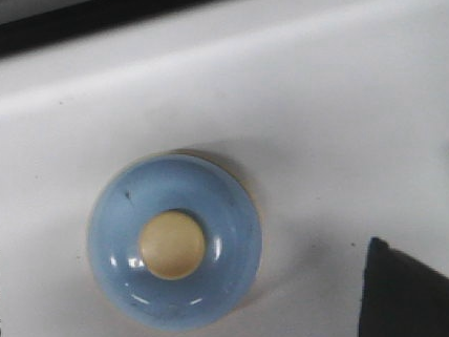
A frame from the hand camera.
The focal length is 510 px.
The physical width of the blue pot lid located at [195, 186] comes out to 6 centimetres.
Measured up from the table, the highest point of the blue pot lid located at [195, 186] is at 4 centimetres.
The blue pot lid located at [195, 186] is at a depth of 16 centimetres.
